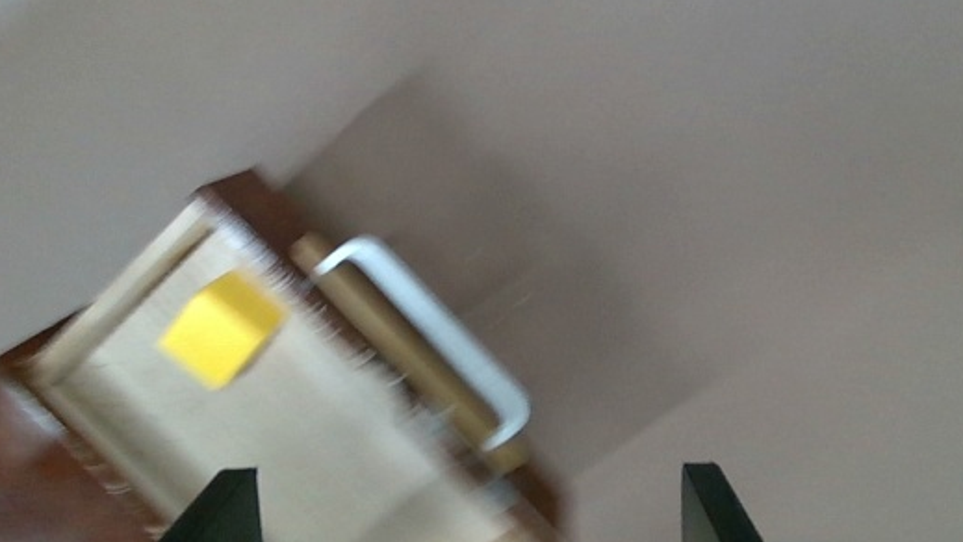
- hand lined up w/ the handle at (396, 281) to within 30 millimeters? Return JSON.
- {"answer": false}
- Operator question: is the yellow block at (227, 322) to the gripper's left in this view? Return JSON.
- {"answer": true}
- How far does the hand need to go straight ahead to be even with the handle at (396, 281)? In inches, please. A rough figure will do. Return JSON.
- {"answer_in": 12}
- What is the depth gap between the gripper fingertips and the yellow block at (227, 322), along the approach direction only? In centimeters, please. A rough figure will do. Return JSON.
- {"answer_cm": 28}
